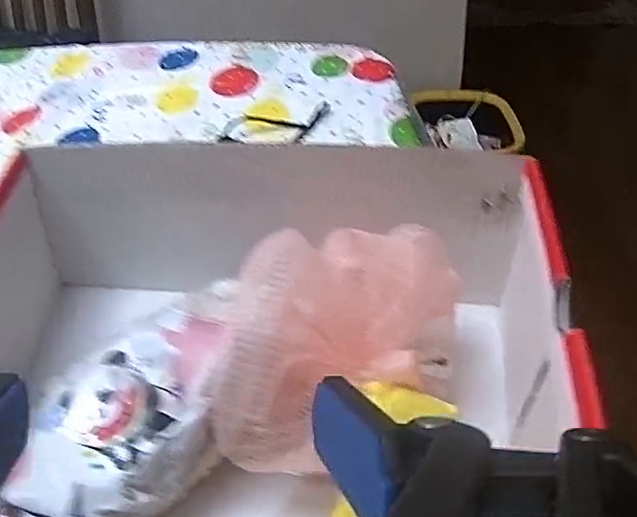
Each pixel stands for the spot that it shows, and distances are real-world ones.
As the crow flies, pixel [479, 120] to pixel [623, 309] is 0.49 m.
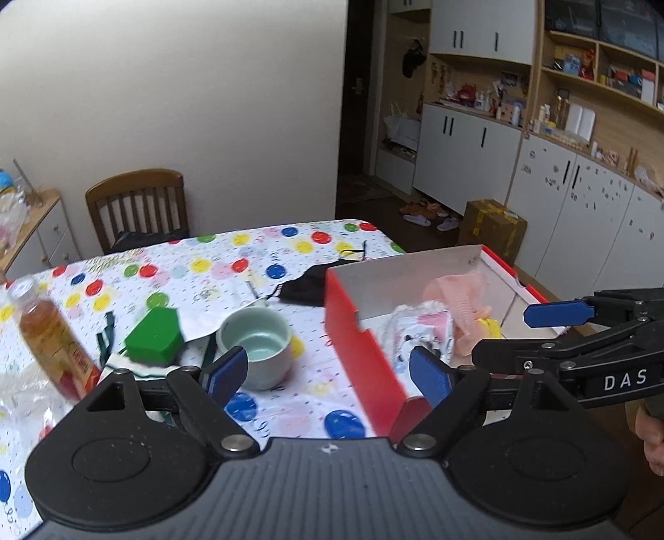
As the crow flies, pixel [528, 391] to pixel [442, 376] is 0.03 m.
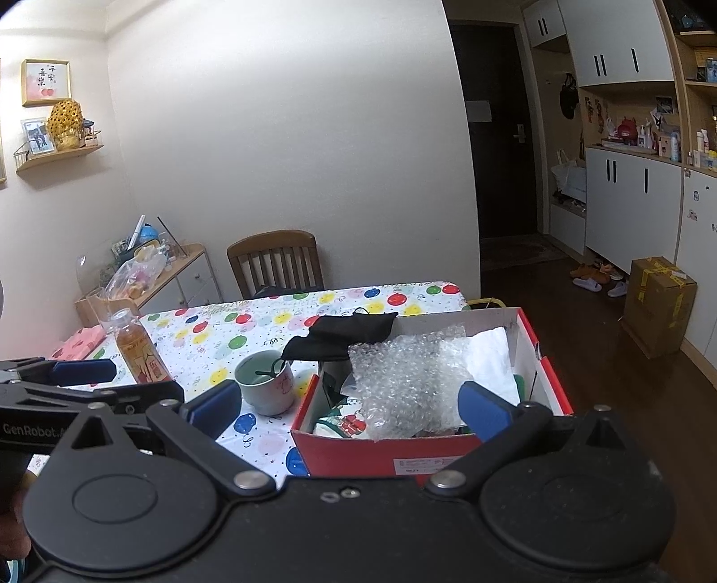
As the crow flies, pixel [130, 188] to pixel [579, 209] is 3.02 m.
